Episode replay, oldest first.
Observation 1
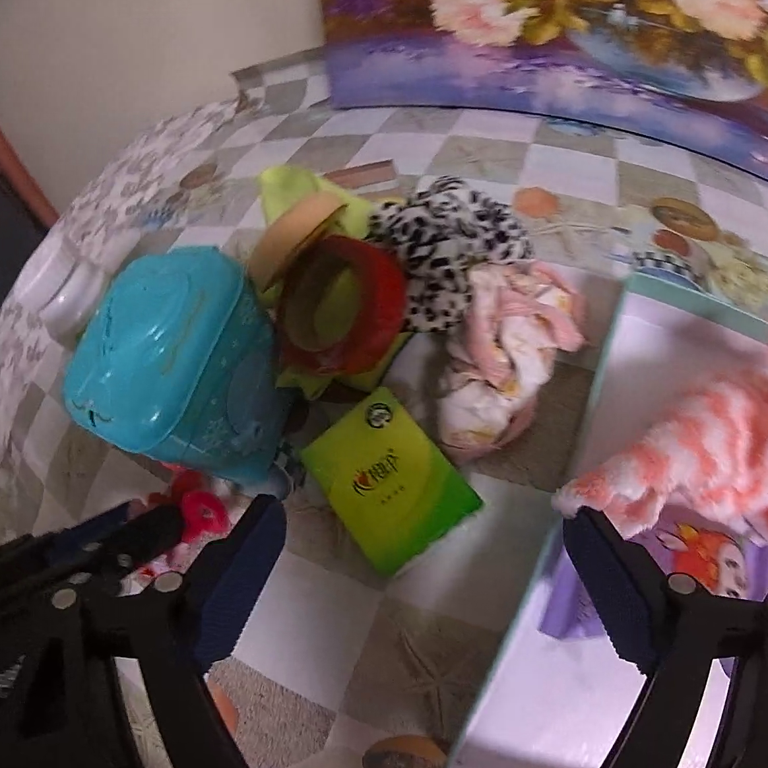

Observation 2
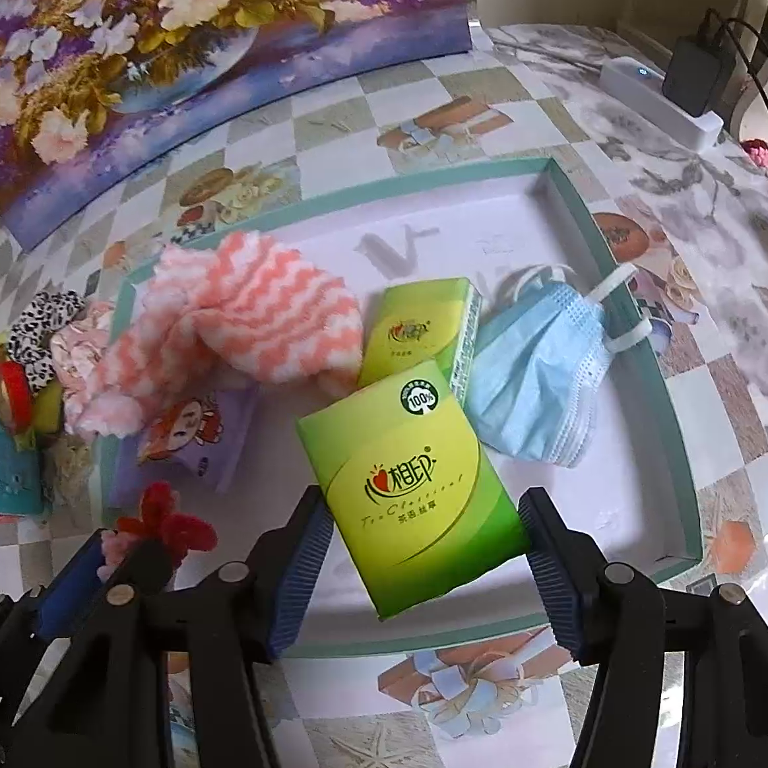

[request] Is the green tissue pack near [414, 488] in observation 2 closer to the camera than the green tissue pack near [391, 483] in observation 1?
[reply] Yep.
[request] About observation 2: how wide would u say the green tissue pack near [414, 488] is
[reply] Roughly 5 centimeters.
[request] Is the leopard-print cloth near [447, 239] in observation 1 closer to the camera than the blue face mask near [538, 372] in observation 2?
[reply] Yep.
